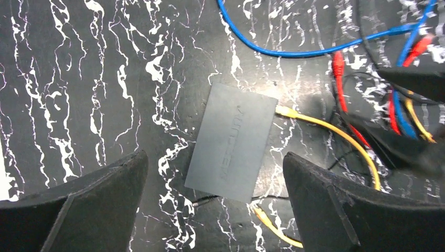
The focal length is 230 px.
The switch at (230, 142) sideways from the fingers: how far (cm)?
right: 2.0 cm

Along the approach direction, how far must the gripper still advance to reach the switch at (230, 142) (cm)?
11.2 cm

